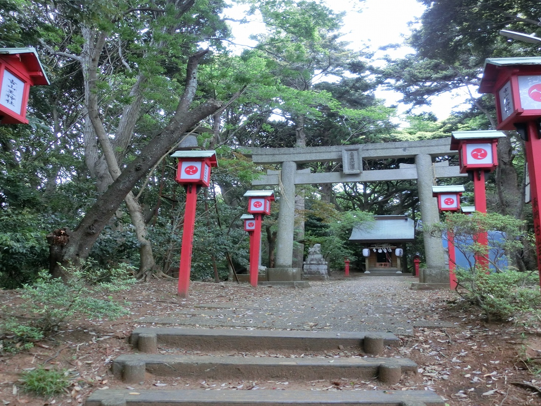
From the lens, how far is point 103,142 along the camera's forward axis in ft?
25.3

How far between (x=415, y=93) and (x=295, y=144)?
20.3 feet

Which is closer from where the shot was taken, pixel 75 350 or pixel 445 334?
pixel 75 350

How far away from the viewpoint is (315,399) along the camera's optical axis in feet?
10.0

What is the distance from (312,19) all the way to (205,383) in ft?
29.8

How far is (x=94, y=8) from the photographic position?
5842mm

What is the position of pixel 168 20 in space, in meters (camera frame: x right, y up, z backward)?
(-1.94, 3.47, -7.68)

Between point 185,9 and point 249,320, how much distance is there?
6.75 meters

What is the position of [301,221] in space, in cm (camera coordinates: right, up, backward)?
(119, -71, -1595)

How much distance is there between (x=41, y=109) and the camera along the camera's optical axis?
10943 mm

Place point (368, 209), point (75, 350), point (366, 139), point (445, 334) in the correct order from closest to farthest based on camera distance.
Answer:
point (75, 350) → point (445, 334) → point (366, 139) → point (368, 209)

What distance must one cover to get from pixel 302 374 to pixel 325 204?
44.0 feet

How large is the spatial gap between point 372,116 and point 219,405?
615 inches

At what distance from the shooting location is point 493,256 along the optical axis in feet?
25.1

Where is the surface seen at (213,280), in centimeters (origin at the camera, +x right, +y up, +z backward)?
(-178, -241, -1256)

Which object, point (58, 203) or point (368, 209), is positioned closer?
point (58, 203)

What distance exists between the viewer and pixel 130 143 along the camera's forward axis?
42.6 ft

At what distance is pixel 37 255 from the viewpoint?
8.20 metres

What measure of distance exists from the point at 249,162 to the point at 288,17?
13.4ft

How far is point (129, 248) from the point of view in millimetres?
9959

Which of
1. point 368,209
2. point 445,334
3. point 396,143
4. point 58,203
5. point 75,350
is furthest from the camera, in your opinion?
point 368,209

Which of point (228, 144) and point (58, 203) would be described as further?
point (228, 144)

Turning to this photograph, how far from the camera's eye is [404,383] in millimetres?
3452
